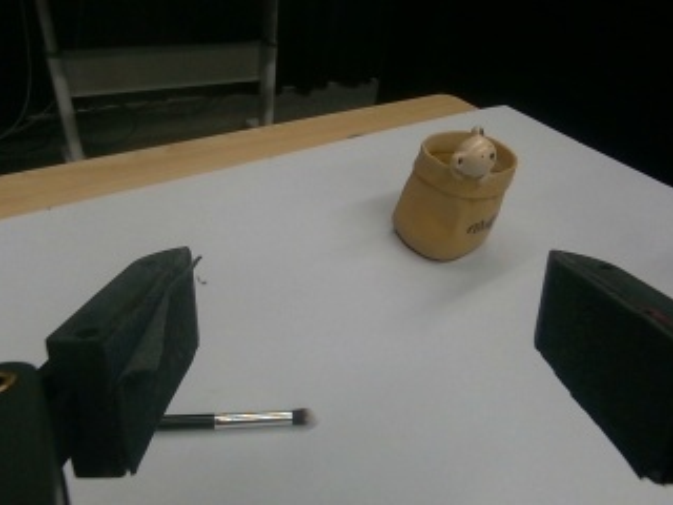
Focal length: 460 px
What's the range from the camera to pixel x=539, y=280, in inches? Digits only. 14.5
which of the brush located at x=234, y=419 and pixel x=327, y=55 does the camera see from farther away pixel x=327, y=55
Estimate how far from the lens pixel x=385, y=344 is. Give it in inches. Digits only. 11.6
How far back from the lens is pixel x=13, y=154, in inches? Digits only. 64.2
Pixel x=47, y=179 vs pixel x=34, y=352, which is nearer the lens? pixel x=34, y=352
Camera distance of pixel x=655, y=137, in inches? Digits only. 27.8
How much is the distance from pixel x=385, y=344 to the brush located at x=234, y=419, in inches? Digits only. 4.2
